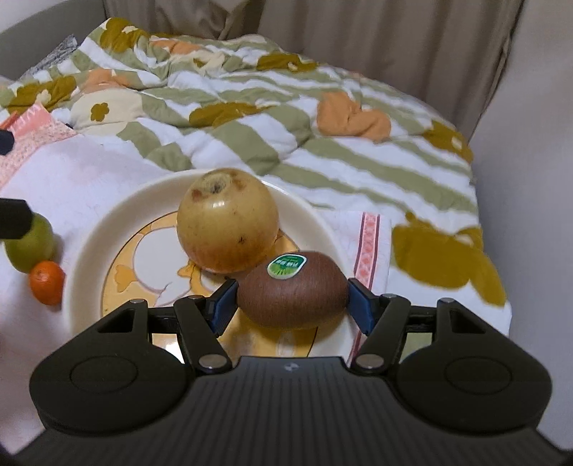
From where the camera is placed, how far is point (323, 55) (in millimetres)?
1081

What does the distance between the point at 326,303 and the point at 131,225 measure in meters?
0.168

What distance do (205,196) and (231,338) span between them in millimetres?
95

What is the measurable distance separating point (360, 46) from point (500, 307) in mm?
1139

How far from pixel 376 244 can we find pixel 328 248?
71 millimetres

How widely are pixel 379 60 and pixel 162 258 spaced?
3.982ft

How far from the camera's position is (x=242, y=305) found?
126mm

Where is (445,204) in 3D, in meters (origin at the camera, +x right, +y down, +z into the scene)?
(0.363, -0.038, 0.547)

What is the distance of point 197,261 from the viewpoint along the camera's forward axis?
0.173 metres

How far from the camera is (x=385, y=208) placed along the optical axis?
46.0cm

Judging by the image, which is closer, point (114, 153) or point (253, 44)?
point (114, 153)

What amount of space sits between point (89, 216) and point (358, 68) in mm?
1219

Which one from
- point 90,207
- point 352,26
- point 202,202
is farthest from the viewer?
point 352,26

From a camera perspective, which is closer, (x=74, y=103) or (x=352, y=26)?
(x=74, y=103)

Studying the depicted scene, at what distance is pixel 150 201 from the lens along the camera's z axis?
0.201 m

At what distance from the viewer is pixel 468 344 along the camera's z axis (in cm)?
5.4

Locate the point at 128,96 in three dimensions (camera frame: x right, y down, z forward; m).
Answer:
(-0.465, -0.359, 0.608)

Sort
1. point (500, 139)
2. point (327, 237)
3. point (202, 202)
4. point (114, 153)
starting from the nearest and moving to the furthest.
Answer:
point (202, 202) < point (327, 237) < point (114, 153) < point (500, 139)

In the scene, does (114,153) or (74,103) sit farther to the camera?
(74,103)

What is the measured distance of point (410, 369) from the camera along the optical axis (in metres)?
0.050

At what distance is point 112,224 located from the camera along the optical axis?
0.584 feet

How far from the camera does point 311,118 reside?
0.627m

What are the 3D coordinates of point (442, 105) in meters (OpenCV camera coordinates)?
(0.728, -0.551, 1.043)
